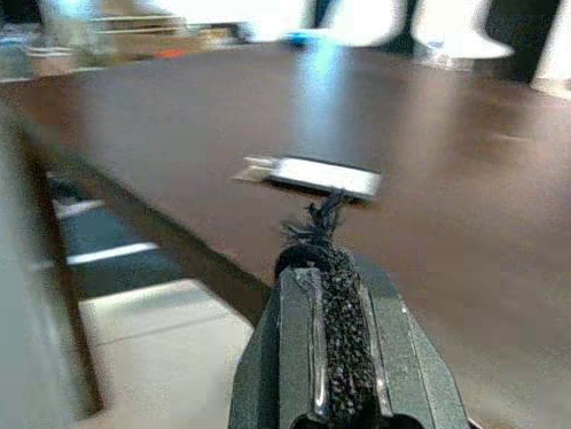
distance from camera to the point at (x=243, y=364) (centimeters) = 7.8
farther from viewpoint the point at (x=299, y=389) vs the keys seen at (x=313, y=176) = keys seen at (x=313, y=176)
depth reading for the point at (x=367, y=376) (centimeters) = 7.0
